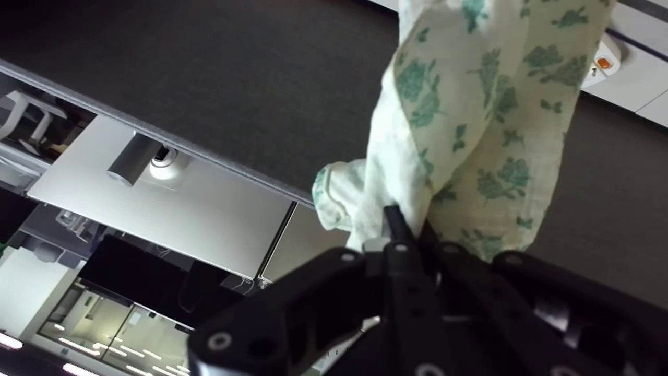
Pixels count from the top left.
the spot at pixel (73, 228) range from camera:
3101 mm
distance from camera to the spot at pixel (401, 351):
74 mm
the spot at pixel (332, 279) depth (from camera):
110 mm
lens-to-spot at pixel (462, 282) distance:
104 mm
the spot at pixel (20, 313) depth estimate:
3471 mm
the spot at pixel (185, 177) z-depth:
867 mm
